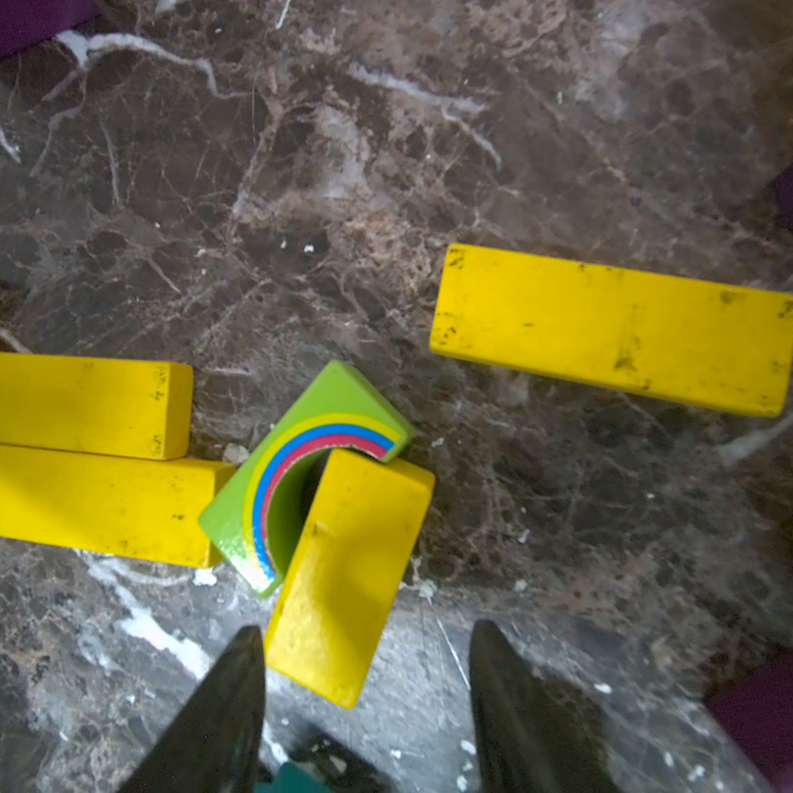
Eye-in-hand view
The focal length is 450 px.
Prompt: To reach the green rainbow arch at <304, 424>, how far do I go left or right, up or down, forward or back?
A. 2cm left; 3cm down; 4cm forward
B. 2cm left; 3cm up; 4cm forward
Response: B. 2cm left; 3cm up; 4cm forward

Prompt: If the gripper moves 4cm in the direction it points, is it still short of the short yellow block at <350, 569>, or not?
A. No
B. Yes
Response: A. No

